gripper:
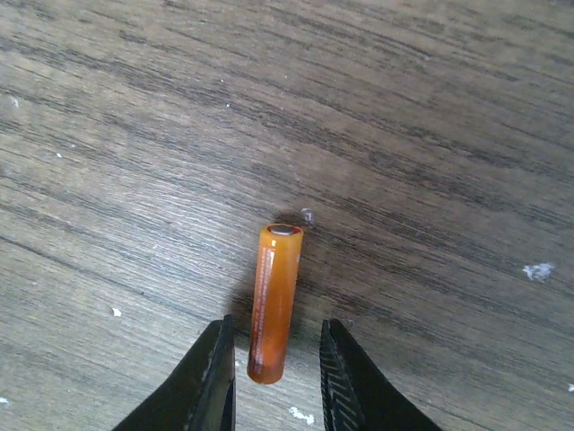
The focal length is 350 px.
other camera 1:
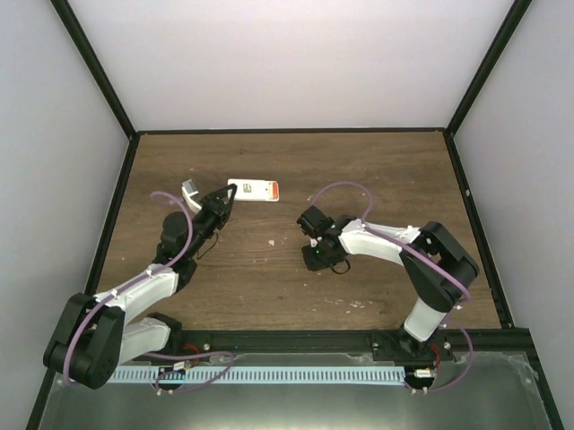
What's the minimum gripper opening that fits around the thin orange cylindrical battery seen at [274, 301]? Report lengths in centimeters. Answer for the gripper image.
~1 cm.
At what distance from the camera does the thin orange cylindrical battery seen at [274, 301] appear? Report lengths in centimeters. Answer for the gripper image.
~9 cm.
